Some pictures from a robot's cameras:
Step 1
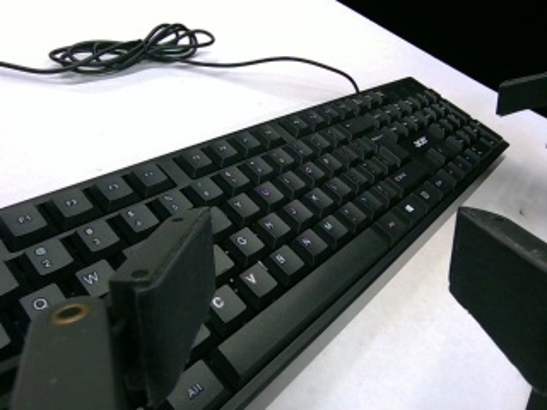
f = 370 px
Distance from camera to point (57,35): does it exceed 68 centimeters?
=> no
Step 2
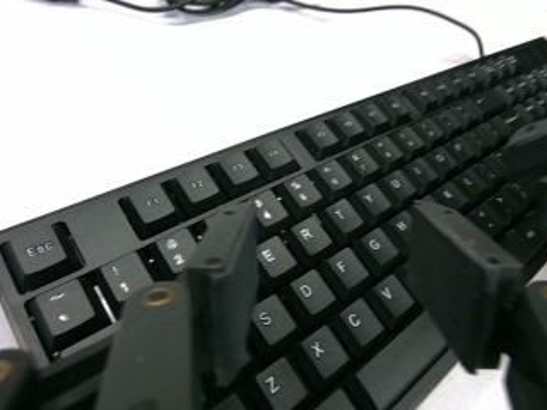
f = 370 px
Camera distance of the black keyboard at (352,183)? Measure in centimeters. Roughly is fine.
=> 17 centimeters
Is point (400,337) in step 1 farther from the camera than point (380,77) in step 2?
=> no
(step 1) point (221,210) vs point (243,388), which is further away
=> point (221,210)
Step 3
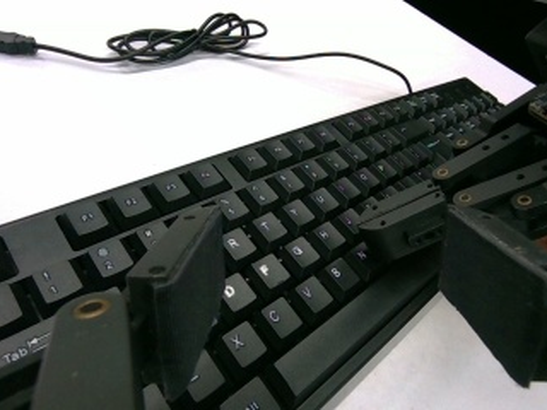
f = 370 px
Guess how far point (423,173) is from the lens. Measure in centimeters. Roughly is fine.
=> 24 centimeters
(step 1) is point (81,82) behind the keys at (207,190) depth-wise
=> yes
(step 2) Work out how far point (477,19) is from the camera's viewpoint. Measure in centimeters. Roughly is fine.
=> 34 centimeters
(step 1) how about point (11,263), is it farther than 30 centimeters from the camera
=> no
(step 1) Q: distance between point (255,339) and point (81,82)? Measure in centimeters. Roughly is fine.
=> 23 centimeters
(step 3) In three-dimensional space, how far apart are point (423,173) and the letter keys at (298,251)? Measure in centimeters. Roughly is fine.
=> 12 centimeters
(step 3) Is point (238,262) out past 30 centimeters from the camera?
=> no
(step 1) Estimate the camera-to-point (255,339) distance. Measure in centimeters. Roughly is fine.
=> 15 centimeters
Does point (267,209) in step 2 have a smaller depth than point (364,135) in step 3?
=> yes
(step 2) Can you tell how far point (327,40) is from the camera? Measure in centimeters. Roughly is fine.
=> 27 centimeters
